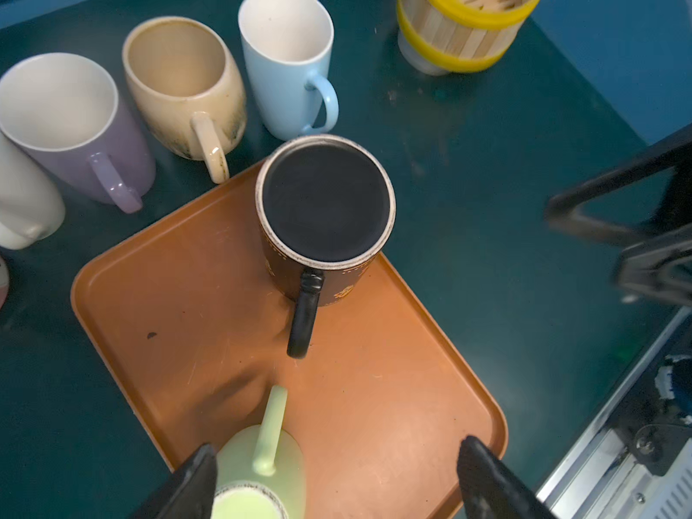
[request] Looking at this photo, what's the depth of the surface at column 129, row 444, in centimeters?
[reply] 23.2
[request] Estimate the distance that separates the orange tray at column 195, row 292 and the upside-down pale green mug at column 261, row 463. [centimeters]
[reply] 16.9
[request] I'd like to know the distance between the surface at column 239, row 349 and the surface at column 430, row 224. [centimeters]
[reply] 25.1
